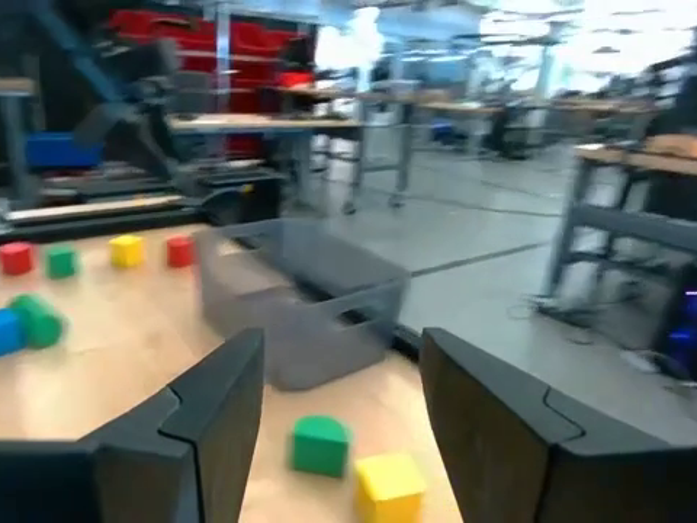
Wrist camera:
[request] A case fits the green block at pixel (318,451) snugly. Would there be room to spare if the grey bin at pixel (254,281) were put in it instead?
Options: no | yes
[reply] no
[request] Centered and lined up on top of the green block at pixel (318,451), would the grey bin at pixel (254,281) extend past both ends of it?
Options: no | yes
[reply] yes
